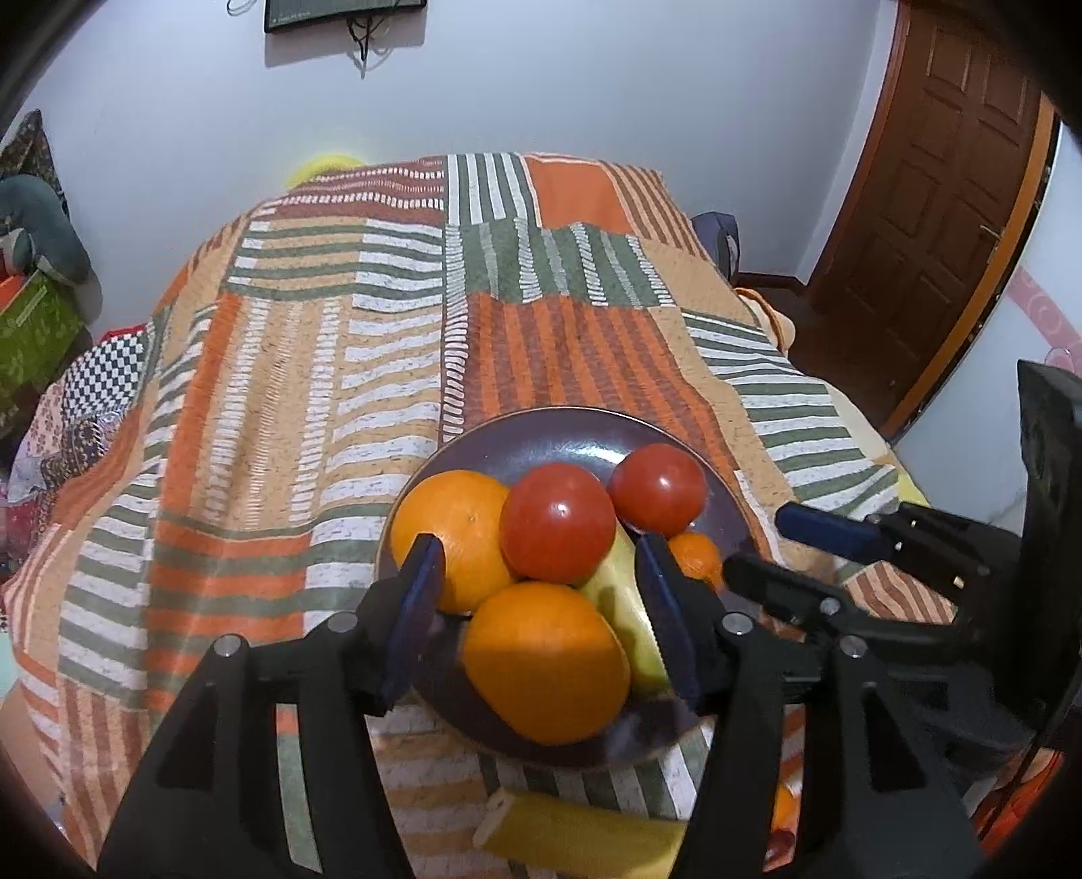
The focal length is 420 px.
Operator: Is the red tomato at (558, 520)'s width bigger than 3 inches? Return JSON.
Robot: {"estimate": false}
